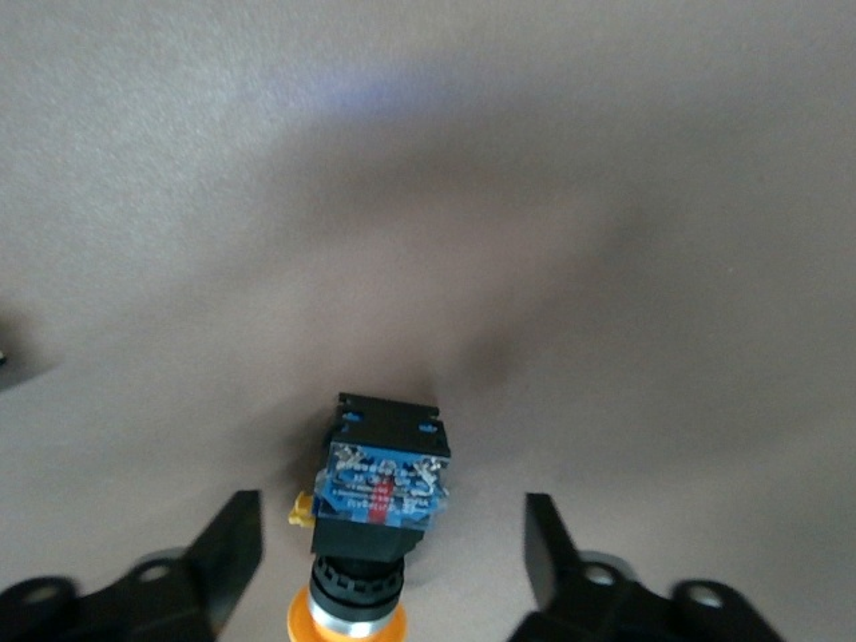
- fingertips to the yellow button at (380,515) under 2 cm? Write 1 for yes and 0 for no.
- 0
